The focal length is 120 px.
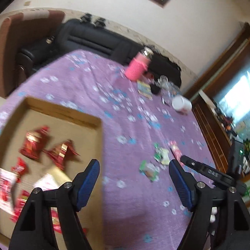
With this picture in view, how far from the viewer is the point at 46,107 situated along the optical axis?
8.94 inches

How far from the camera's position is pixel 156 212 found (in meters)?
0.22

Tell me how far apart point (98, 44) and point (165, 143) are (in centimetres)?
137.1

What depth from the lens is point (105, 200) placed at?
0.20 meters

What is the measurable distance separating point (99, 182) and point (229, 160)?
29.5cm

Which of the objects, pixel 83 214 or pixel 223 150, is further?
pixel 223 150

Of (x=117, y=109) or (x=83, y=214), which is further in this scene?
(x=117, y=109)

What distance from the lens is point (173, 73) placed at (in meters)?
1.46

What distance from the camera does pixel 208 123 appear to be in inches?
42.21

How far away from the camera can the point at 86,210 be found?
16.3 cm

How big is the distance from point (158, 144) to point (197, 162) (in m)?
0.17

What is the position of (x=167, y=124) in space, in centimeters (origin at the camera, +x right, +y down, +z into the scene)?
(18.2, -0.4, 48.8)

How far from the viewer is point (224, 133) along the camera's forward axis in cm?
86.1

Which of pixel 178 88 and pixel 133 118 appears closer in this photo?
pixel 133 118

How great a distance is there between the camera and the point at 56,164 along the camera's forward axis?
6.92 inches

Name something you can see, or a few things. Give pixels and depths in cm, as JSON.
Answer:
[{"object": "cardboard box", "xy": [95, 123], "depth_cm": 27.4}, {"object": "dark sofa", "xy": [89, 42], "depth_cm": 111.9}, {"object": "desk", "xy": [135, 202], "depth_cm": 21.9}]

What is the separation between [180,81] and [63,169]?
1.80 m

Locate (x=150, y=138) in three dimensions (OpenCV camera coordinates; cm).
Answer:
(8.2, 4.4, 37.0)
